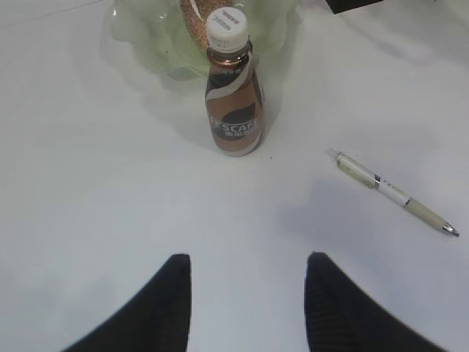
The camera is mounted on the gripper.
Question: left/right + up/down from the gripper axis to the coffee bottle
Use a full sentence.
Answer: The gripper is lined up with the coffee bottle once it moves 0.009 metres left and 0.011 metres up.

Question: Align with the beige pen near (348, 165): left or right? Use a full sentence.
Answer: Measured against the claw, the beige pen lies right.

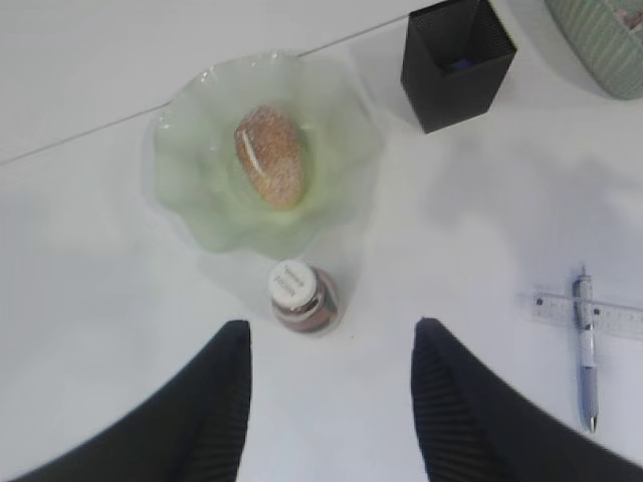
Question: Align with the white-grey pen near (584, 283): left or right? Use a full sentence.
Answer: Measured against the claw, the white-grey pen lies right.

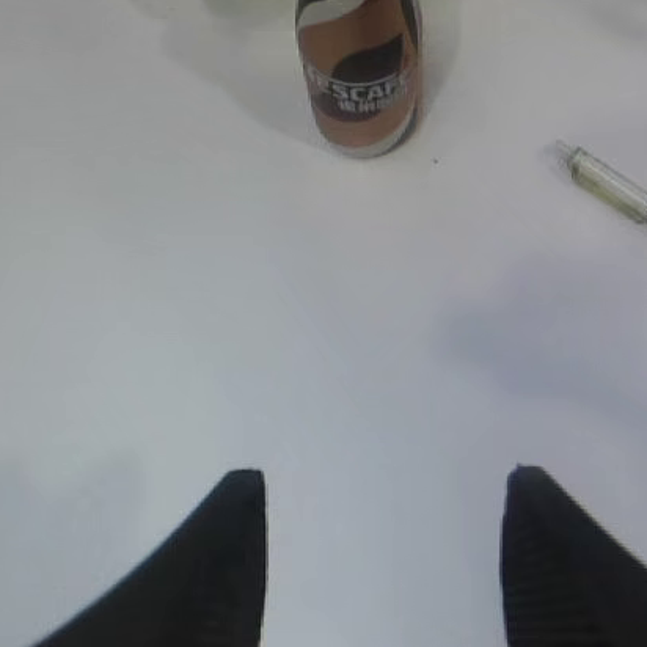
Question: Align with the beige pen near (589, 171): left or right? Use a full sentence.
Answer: Measured against the claw, the beige pen lies right.

